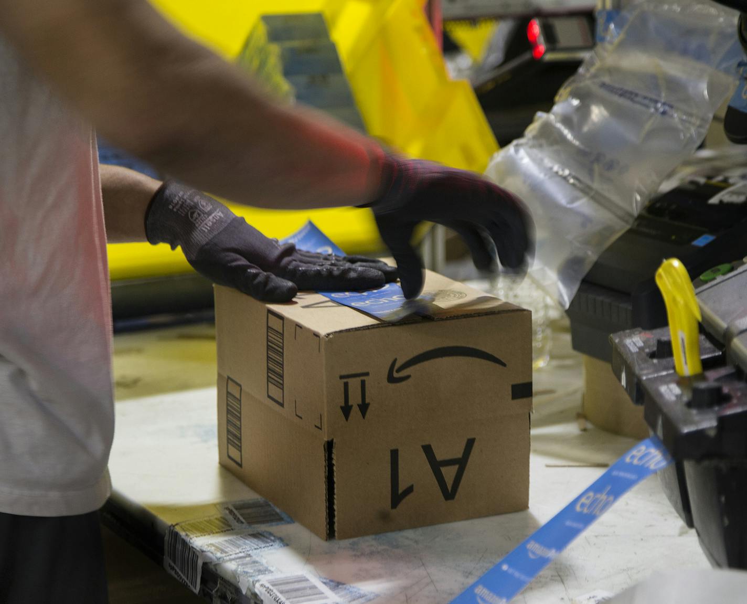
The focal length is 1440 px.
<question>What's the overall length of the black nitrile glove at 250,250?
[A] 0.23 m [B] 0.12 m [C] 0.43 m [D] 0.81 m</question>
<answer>[A] 0.23 m</answer>
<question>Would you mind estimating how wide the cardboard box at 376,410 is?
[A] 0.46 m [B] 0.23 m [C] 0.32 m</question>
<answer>[B] 0.23 m</answer>
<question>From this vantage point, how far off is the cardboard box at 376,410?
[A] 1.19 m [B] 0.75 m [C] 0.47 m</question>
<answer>[A] 1.19 m</answer>
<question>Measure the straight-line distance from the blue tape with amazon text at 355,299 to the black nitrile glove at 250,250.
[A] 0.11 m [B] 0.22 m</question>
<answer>[A] 0.11 m</answer>
